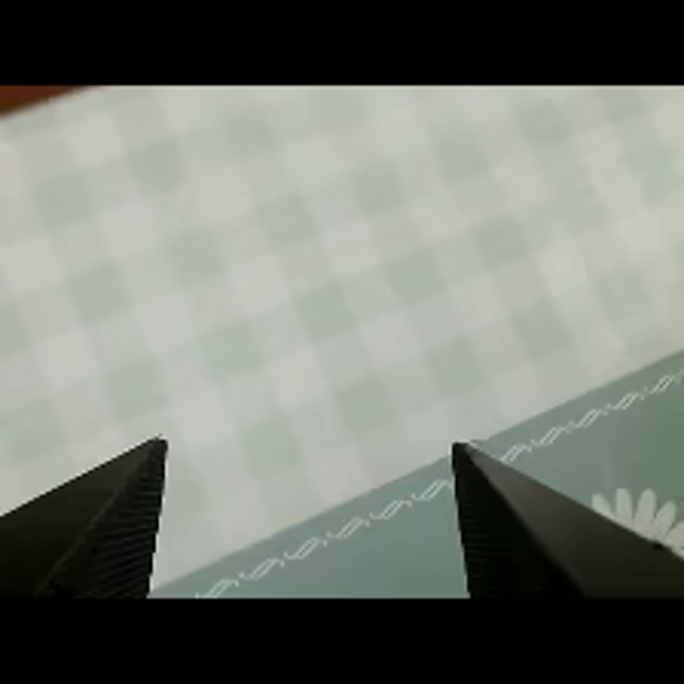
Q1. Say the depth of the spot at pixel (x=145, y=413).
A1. 55.0 cm from the camera.

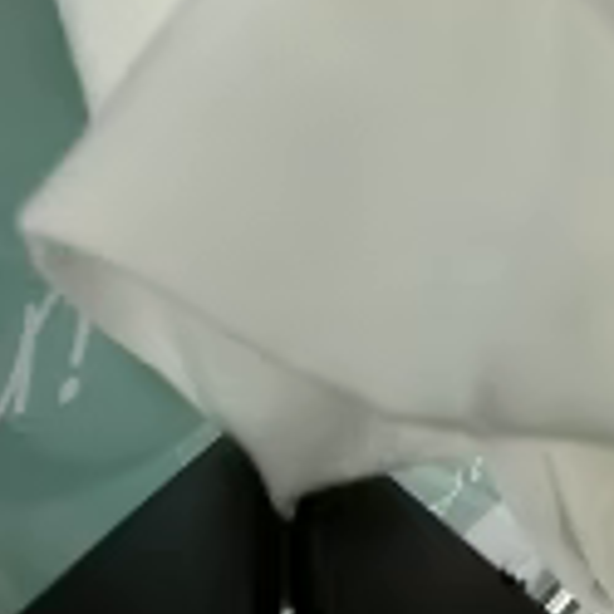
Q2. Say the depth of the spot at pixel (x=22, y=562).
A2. 19.5 cm from the camera.

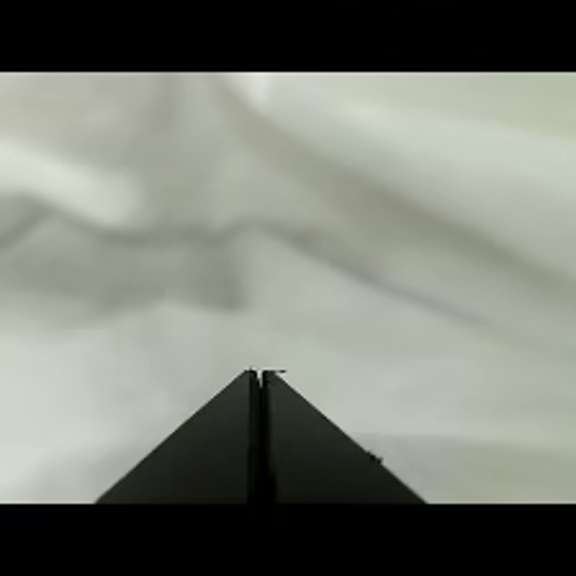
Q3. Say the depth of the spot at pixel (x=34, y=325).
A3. 21.1 cm from the camera.

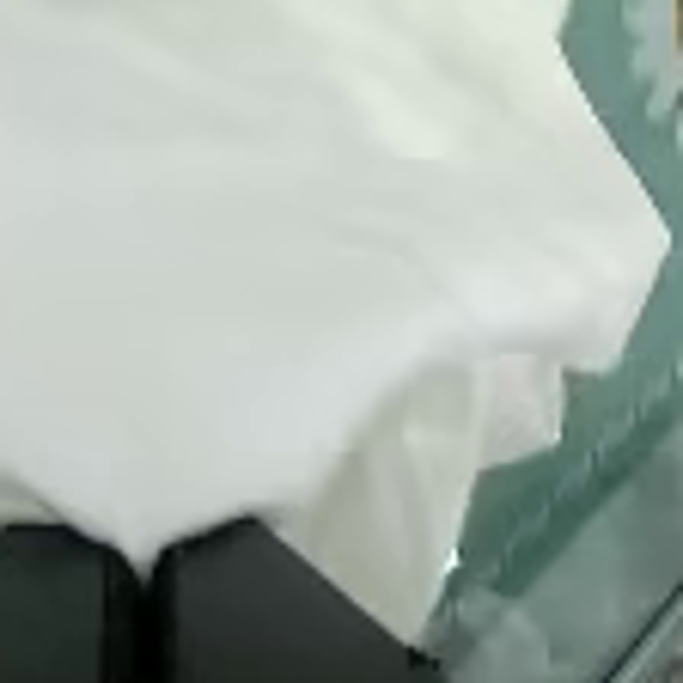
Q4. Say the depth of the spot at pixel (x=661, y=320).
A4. 65.0 cm from the camera.

